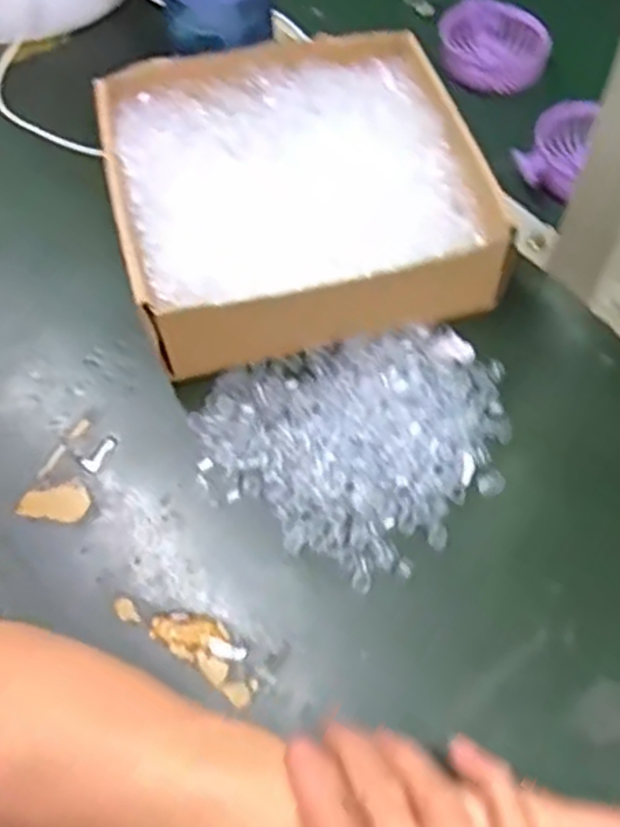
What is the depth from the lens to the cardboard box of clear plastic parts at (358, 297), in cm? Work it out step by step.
Edges: (121, 250), (491, 168)
Real size across the line of sight ≈ 23.9 cm
Size in pixels = √((491 - 121)² + (250 - 168)²) = 379 px
Focal length ≈ 810 px
Distance = focal length × real size / size in pixels = 810 × 23.9 / 379 = 51.1 cm
